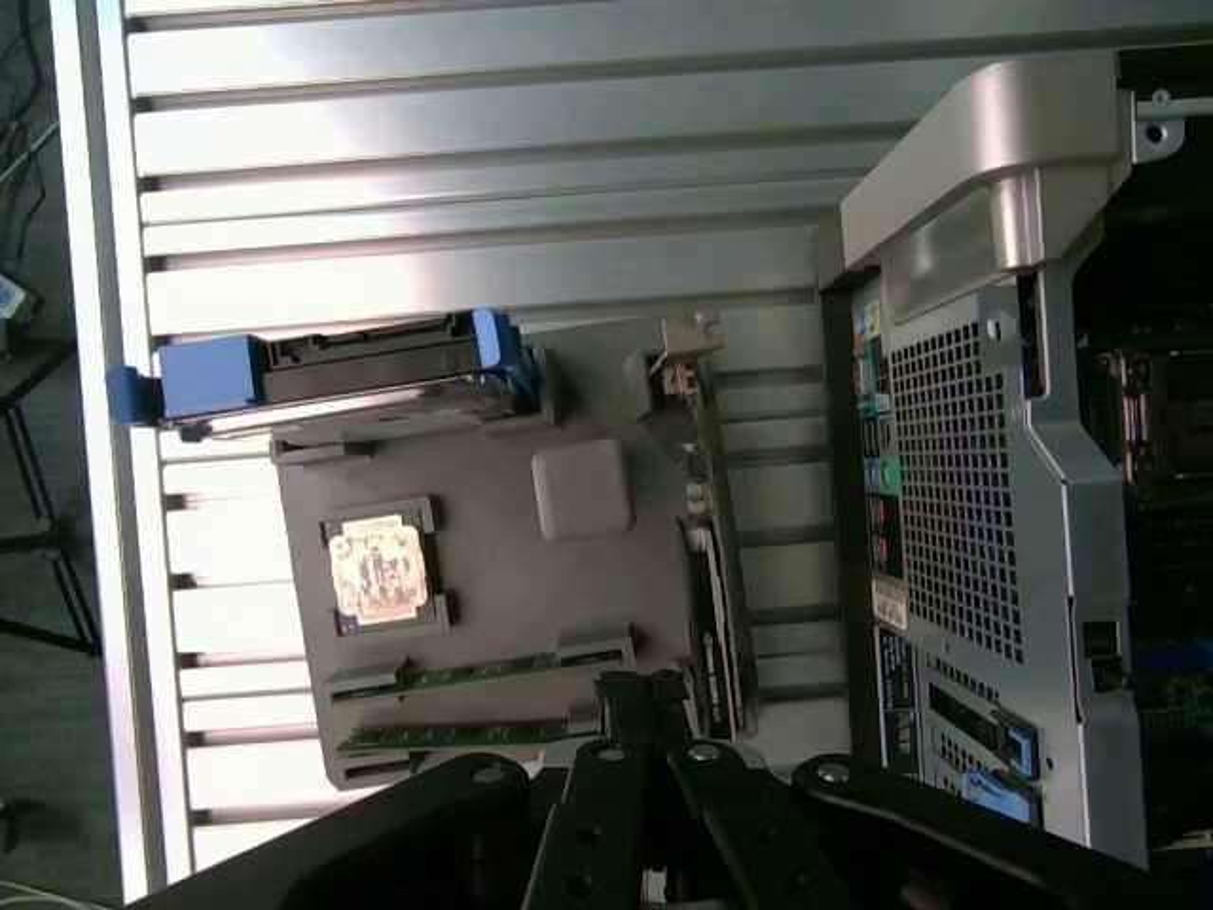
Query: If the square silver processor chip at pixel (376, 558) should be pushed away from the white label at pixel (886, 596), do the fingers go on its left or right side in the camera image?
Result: Right
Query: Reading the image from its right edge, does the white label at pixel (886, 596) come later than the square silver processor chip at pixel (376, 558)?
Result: No
